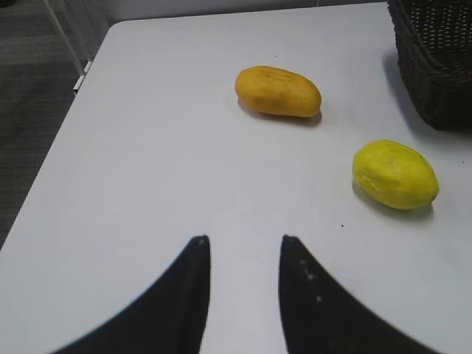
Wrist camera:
Query: Is my end effector aligned on the yellow-orange mango inside 2.3 centimeters?
Result: No
Query: how much distance between gripper fingers and the yellow lemon-like fruit
Answer in cm. A rough figure will do. Number only.
Result: 25
Query: how far ahead along the gripper direction is the yellow-orange mango
Answer in cm. A rough figure will do. Number only.
Result: 33
